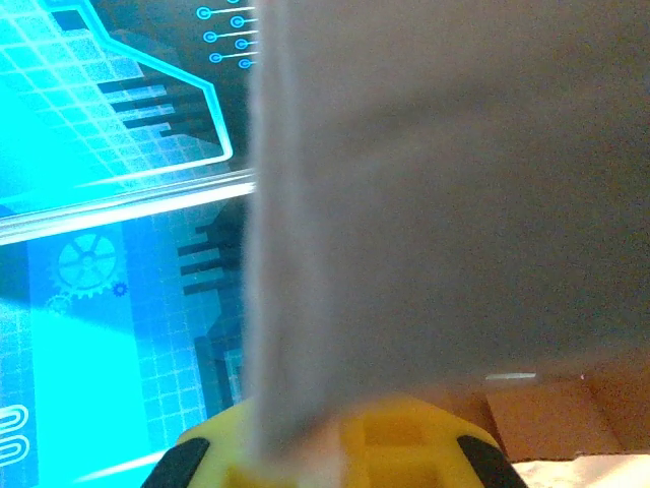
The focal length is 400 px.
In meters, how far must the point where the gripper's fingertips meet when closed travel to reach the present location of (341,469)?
0.04

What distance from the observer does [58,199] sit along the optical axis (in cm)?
79.1

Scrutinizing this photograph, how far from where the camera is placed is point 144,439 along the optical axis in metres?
0.72

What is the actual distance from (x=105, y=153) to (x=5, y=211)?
285 millimetres

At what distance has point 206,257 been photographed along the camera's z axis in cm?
83.3

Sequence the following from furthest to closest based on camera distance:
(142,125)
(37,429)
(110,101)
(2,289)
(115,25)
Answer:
(2,289) > (37,429) > (142,125) > (110,101) > (115,25)

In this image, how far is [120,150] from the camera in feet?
2.29

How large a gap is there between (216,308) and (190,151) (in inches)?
12.25

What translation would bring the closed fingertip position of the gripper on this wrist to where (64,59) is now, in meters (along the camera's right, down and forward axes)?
(-0.336, -0.276, 0.410)

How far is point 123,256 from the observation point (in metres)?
0.82

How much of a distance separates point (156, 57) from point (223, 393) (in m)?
0.58

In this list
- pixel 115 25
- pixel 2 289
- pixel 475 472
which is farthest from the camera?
pixel 2 289

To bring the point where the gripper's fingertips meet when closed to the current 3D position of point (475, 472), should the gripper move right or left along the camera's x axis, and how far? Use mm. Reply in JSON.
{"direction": "right", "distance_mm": 19}

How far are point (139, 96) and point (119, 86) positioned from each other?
0.102 feet

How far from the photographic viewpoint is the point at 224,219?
0.86m

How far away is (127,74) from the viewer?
550 mm

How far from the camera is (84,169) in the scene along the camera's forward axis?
0.72m

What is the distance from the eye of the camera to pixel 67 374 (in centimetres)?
74.8

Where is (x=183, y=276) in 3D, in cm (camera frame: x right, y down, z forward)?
(-29.6, 5.8, 81.9)

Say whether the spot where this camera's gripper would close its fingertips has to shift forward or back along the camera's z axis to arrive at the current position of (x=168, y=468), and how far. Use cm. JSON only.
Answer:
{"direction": "back", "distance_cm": 3.7}

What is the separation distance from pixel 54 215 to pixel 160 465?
93.6 centimetres

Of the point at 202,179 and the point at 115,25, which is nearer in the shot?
the point at 115,25

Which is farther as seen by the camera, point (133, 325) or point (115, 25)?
point (133, 325)

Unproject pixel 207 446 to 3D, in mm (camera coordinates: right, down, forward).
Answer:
(-18, 31, 61)

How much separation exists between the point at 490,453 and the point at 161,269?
84.5 cm

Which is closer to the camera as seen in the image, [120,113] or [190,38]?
[190,38]

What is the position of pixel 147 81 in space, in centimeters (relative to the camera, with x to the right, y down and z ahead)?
(-25.8, -24.0, 57.0)
